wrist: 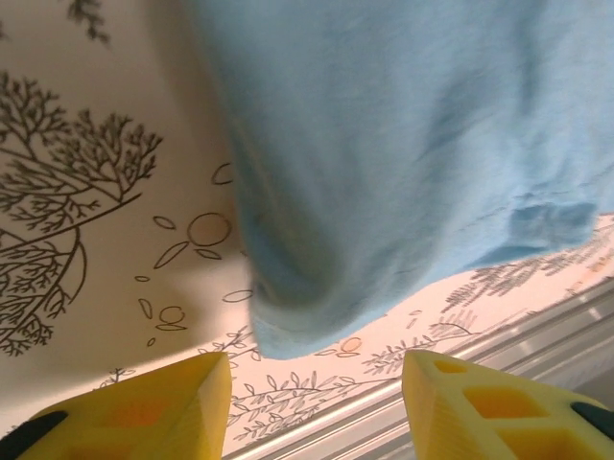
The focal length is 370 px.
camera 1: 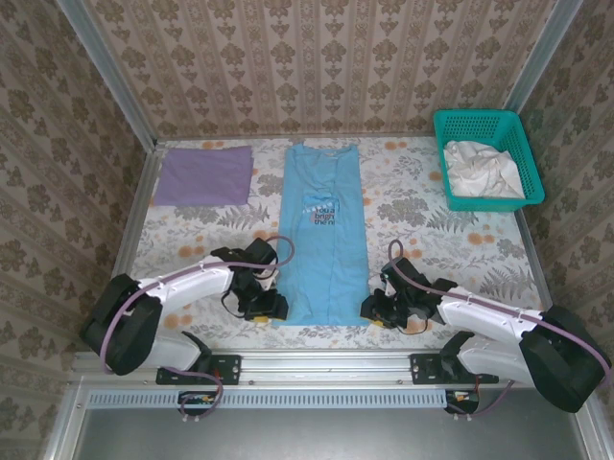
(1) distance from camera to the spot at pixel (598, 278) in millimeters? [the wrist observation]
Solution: 182
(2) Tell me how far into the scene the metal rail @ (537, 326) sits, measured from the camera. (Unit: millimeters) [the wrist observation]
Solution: 187
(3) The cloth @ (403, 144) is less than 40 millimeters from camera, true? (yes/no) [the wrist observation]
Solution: no
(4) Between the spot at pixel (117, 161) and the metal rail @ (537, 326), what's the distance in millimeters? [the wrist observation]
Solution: 201
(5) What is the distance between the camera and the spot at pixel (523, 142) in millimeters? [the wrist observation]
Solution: 89
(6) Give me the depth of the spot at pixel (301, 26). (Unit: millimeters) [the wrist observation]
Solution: 65
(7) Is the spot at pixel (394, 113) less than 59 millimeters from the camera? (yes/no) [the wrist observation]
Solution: no
